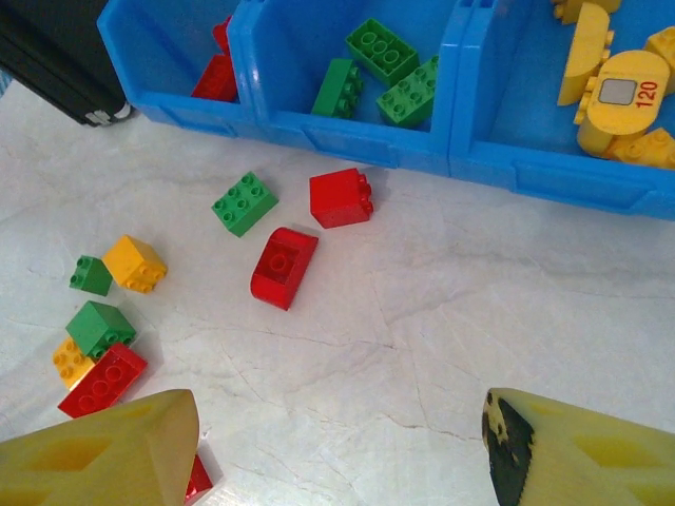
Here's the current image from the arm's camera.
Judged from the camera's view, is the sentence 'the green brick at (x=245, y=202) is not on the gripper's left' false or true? false
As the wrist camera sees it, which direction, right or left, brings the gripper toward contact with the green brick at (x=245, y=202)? left
